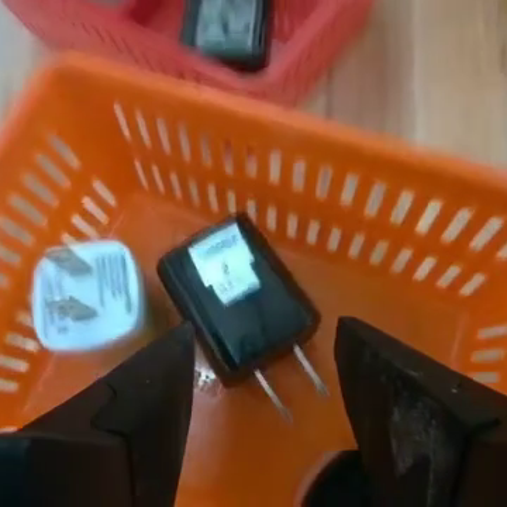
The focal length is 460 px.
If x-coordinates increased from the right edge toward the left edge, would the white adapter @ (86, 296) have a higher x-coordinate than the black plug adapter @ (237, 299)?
yes
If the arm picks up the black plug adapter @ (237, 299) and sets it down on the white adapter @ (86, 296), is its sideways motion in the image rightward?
no
